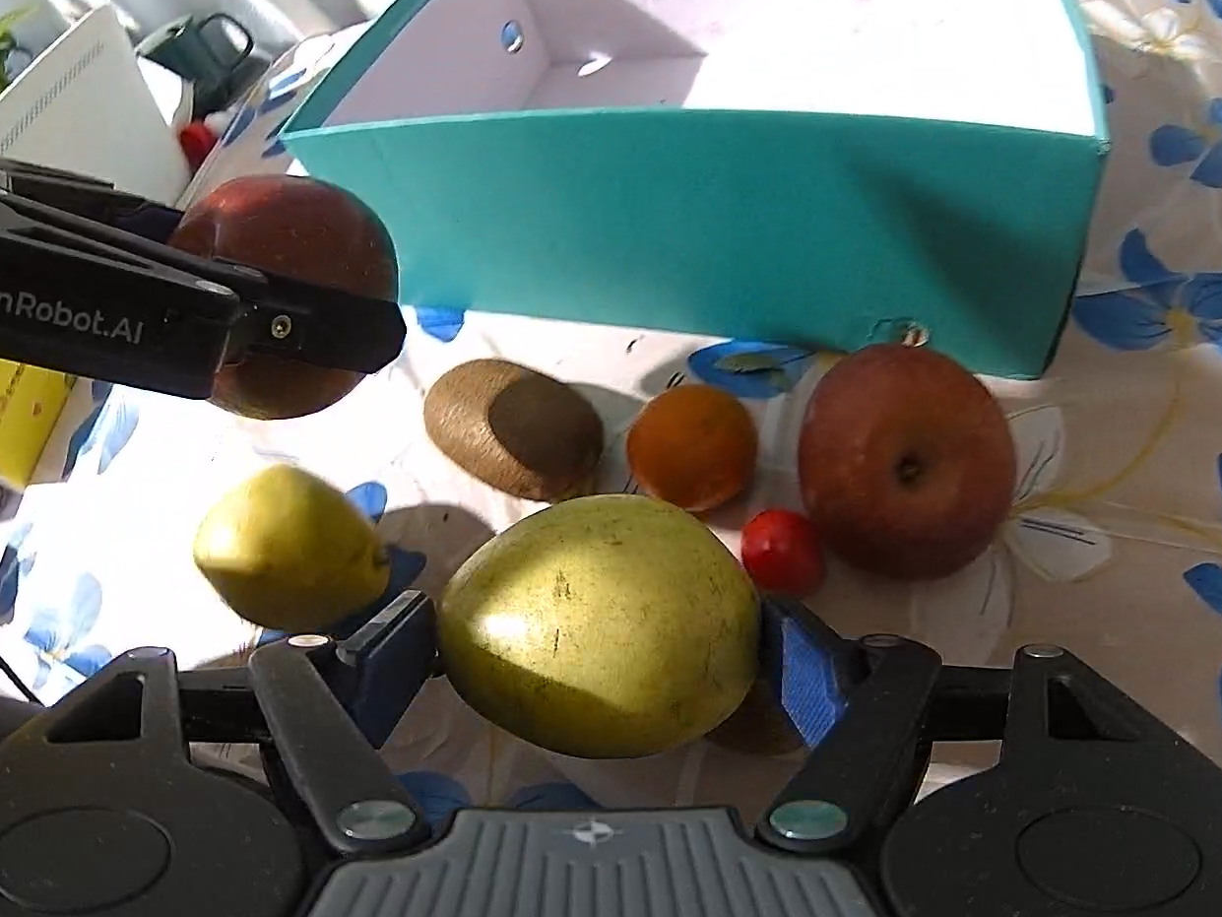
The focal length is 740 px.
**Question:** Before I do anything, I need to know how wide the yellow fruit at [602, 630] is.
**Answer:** 5.6 centimeters

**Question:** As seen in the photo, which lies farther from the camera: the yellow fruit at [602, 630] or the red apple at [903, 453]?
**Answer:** the red apple

